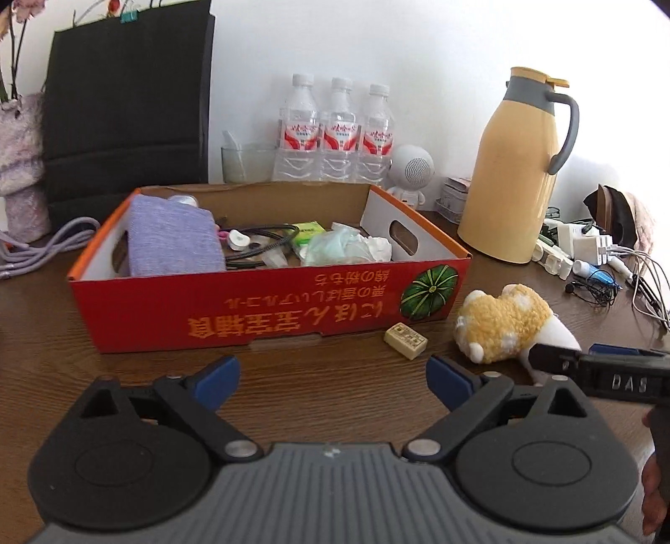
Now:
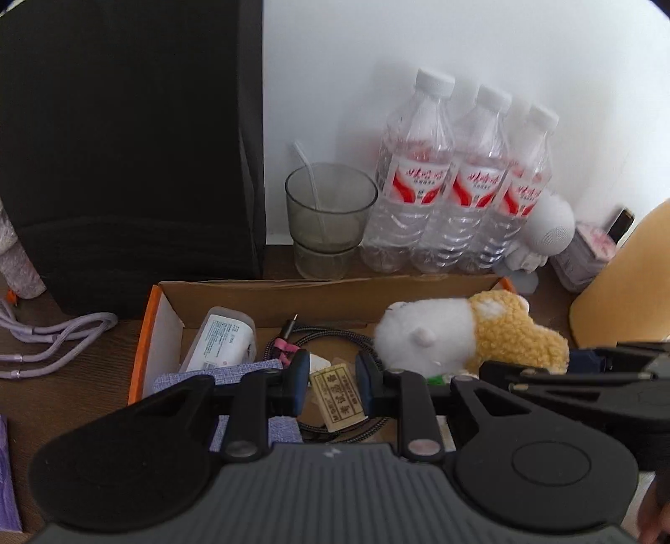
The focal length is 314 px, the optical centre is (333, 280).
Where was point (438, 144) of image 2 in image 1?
[308, 110]
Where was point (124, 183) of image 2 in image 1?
[135, 121]
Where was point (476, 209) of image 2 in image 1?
[344, 151]
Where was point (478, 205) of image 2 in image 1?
[345, 149]
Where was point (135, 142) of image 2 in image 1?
[148, 96]
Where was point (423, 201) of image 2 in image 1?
[306, 148]
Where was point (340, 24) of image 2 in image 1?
[251, 57]
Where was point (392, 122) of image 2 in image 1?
[281, 105]
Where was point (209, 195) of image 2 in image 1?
[180, 124]
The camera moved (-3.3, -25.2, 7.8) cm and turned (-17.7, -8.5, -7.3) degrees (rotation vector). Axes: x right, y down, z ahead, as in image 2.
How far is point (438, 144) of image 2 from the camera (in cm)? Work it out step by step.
Same point in image 1: (308, 110)
Lens distortion: too large to triangulate
Estimated depth ≈ 24.3 cm
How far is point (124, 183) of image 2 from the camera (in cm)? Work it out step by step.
Same point in image 1: (135, 121)
Lens distortion: too large to triangulate
Estimated depth ≈ 17.5 cm
